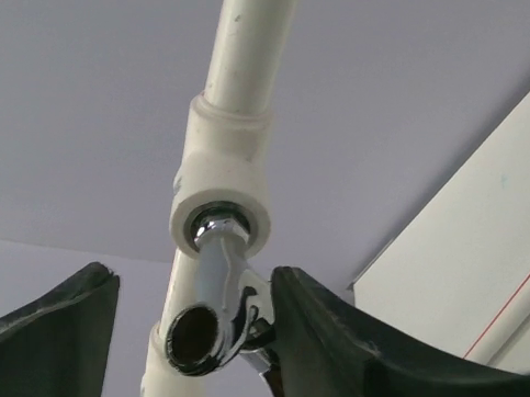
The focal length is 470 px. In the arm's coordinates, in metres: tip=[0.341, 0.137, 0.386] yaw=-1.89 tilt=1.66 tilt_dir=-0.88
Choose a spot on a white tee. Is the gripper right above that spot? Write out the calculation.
White tee: pixel (225, 181)
Going straight down, the gripper lands at: (209, 277)
Offset right in the image ≈ 0.025 m
Offset up in the image ≈ 0.028 m
Image right, in the arm's axes = (cos(yaw), sin(yaw)) = (cos(-1.89), sin(-1.89)) = (-0.314, -0.949)
Image up, in the arm's axes = (-sin(yaw), cos(yaw)) = (0.949, -0.314)
Move = offset right × image right + offset up × image up = 0.025 × (-0.314, -0.949) + 0.028 × (0.949, -0.314) = (0.019, -0.033) m
Target = tip + move = (0.341, 0.137) + (0.019, -0.033) = (0.360, 0.104) m
Length of the move = √(0.019² + (-0.033)²) = 0.038 m
Lined up (within 0.02 m)? 0.038 ≥ 0.02, so no
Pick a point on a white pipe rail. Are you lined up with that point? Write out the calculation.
White pipe rail: pixel (245, 33)
Going straight down, the gripper lands at: (209, 277)
Offset right in the image ≈ 0.076 m
Offset up in the image ≈ 0.031 m
Image right, in the arm's axes = (cos(yaw), sin(yaw)) = (cos(-1.89), sin(-1.89)) = (-0.314, -0.949)
Image up, in the arm's axes = (-sin(yaw), cos(yaw)) = (0.949, -0.314)
Move = offset right × image right + offset up × image up = 0.076 × (-0.314, -0.949) + 0.031 × (0.949, -0.314) = (0.006, -0.082) m
Target = tip + move = (0.341, 0.137) + (0.006, -0.082) = (0.347, 0.055) m
Length of the move = √(0.006² + (-0.082)²) = 0.082 m
Lined up (within 0.02 m)? 0.082 ≥ 0.02, so no
